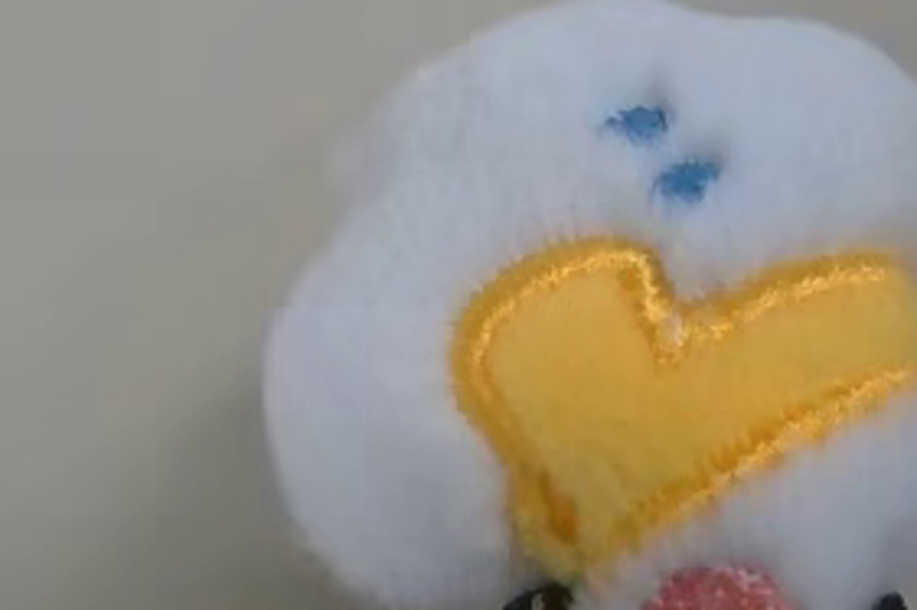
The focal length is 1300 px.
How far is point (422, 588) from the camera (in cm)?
8.5
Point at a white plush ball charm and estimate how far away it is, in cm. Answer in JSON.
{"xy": [628, 272], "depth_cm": 8.2}
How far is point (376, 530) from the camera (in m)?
0.085
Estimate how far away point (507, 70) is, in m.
0.089
